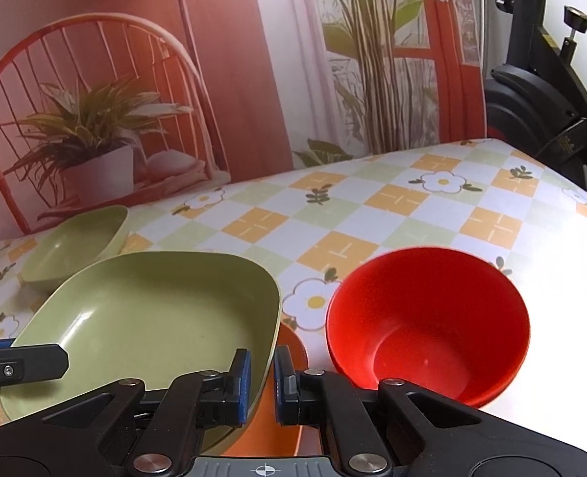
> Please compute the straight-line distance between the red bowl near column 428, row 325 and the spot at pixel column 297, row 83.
0.474 meters
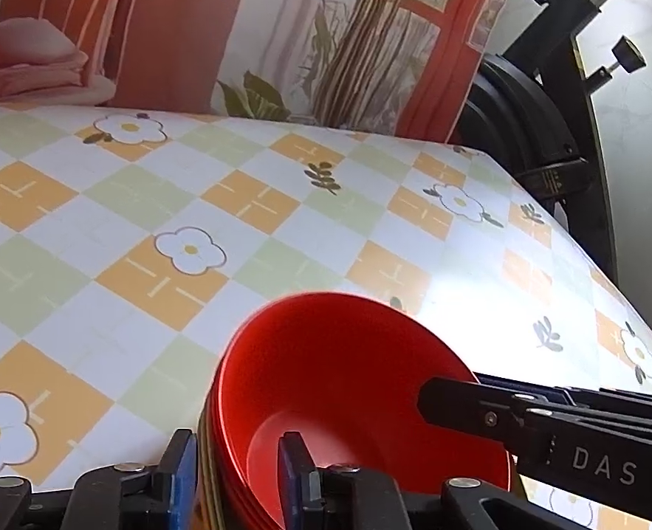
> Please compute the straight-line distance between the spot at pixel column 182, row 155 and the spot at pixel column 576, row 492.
0.359 meters
